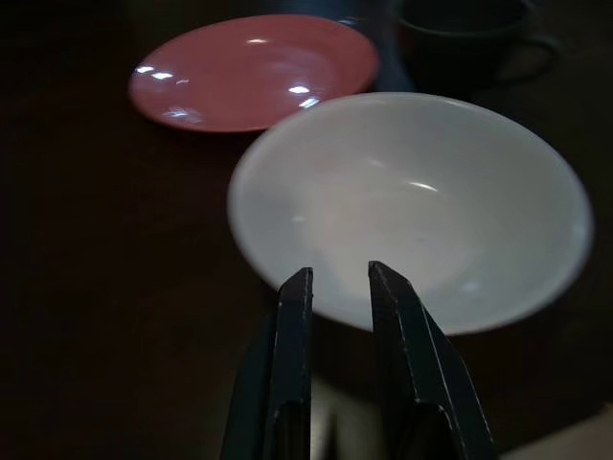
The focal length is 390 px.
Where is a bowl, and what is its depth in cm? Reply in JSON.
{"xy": [431, 186], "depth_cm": 23.1}
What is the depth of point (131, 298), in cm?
21.3
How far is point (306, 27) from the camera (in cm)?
39.1
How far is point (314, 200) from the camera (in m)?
0.223
